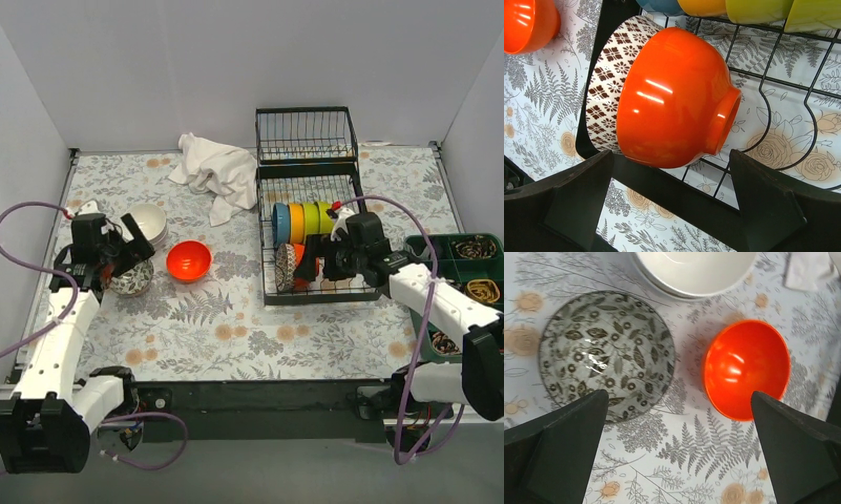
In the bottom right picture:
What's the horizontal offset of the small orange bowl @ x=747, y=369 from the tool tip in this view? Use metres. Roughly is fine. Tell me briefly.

Roughly 0.08 metres to the right.

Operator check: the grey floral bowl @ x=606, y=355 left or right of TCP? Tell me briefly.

Should be left.

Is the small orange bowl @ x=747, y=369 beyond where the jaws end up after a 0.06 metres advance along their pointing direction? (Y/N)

Y

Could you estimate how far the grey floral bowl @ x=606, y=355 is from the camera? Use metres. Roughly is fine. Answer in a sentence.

It's about 0.26 metres away.

